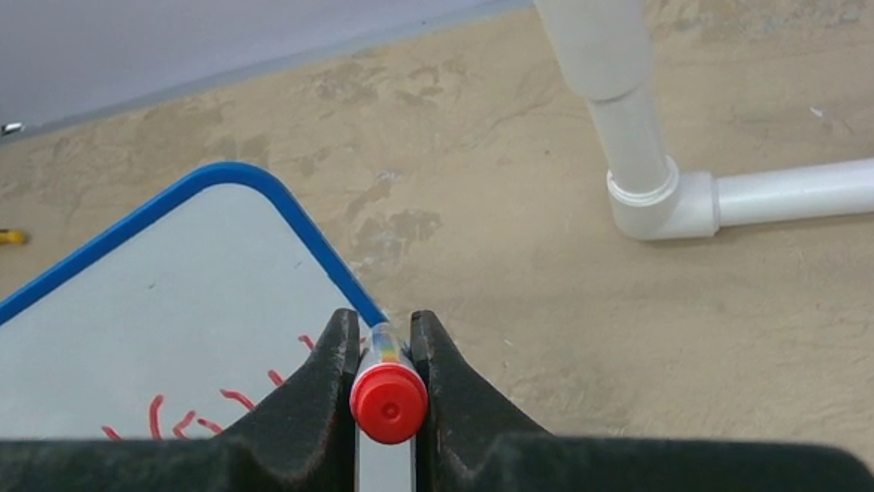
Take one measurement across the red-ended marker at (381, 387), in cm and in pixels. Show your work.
Real size ≈ 1.1 cm
Opposite edges: (349, 404), (415, 370)
Size in the image = √((415 - 349)² + (404 - 370)²) = 74 px
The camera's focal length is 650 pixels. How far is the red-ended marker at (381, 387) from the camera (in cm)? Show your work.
Depth = focal length · real size / size in the image = 650 · 1.1 / 74 = 9.7 cm
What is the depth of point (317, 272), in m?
0.204
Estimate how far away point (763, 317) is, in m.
0.301
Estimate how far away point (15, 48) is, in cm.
64.8
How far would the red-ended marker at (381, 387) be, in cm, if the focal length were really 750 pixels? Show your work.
Depth = focal length · real size / size in the image = 750 · 1.1 / 74 = 11.1 cm
